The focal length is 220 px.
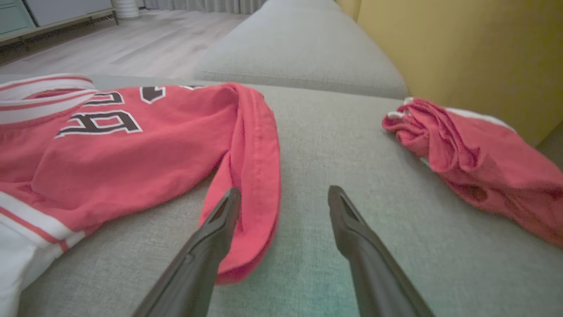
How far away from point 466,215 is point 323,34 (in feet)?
2.323

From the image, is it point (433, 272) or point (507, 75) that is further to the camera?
point (507, 75)

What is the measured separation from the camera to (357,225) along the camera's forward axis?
0.268ft

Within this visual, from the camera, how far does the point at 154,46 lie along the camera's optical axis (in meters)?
1.749

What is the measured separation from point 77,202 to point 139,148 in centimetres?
5.6

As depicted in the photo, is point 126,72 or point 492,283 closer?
point 492,283

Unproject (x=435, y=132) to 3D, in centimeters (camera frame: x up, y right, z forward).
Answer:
(3.9, 13.8, 19.1)

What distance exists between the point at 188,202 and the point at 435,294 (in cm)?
18.2

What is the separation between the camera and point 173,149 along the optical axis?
0.536 feet

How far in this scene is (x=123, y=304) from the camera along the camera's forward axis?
12.1 cm

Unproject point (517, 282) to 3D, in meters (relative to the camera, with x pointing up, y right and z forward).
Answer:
(-0.076, 0.166, 0.142)

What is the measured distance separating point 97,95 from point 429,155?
0.309 metres

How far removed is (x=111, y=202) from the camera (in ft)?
0.485

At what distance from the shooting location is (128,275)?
131 mm

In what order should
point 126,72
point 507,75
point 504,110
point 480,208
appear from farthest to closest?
point 126,72
point 504,110
point 507,75
point 480,208

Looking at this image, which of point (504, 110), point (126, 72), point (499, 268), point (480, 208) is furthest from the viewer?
point (126, 72)

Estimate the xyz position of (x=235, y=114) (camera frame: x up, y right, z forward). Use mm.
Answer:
(52, -39, 182)

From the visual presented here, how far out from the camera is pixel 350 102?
1.066ft

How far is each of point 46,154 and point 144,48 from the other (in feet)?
6.811

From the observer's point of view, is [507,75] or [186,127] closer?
[186,127]

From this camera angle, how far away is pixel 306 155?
0.700 feet

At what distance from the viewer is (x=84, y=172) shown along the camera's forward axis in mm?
149

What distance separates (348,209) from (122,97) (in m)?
0.214
